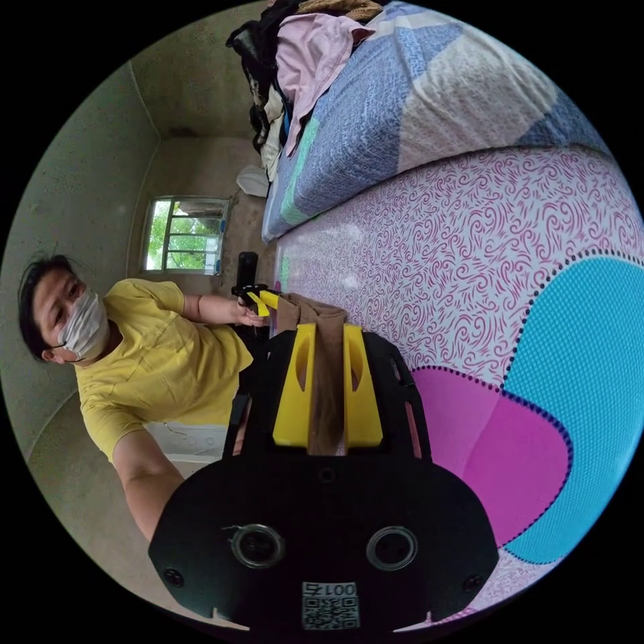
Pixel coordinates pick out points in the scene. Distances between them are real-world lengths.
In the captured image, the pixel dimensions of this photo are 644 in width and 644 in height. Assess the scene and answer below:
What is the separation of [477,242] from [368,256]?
5.21 inches

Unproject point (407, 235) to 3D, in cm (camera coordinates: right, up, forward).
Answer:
(8.0, 8.9, 15.6)

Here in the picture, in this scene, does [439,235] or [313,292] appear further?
[313,292]

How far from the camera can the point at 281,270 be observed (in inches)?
27.43

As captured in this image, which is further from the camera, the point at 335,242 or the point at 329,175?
the point at 335,242

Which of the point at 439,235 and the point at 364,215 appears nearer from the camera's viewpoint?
the point at 439,235

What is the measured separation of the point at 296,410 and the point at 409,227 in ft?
0.585

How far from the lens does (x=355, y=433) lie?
2.46 inches

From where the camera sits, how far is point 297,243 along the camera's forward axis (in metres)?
0.506

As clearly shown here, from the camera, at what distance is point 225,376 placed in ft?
2.544

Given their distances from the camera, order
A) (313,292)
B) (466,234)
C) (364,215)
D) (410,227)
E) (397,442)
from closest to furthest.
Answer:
1. (397,442)
2. (466,234)
3. (410,227)
4. (364,215)
5. (313,292)

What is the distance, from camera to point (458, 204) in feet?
0.338

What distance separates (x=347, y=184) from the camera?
0.188m

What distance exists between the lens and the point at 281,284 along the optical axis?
0.670 metres

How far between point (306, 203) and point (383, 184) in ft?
0.479

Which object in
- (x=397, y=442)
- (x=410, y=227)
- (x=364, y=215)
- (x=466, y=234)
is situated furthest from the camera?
(x=364, y=215)

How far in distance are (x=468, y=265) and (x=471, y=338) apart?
0.166 feet

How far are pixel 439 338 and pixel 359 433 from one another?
10.5cm

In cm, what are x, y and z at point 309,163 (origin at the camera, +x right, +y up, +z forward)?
(-1.9, 23.3, 20.4)

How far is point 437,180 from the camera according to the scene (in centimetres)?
11.5

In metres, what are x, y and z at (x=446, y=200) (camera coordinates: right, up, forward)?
(0.100, 0.104, 0.112)

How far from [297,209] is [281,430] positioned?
1.244 feet

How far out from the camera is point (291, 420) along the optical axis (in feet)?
0.217
